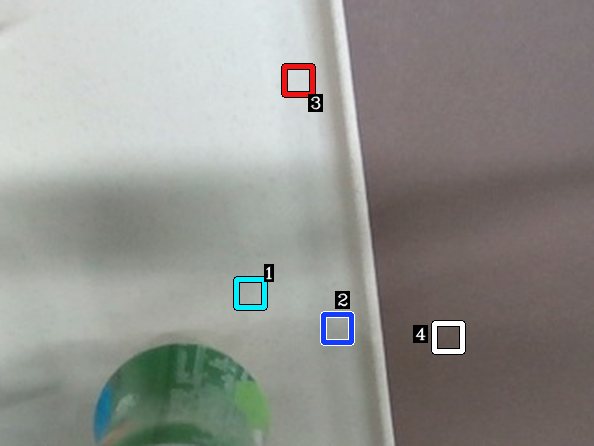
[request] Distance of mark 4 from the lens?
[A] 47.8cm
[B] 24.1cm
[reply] B
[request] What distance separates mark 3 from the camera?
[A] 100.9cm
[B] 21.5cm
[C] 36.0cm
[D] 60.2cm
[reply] B
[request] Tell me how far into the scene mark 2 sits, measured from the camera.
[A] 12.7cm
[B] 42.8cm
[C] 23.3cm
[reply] C
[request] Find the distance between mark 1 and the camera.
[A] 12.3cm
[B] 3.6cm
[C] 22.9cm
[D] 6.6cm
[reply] C
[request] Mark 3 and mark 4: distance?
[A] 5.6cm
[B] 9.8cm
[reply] B
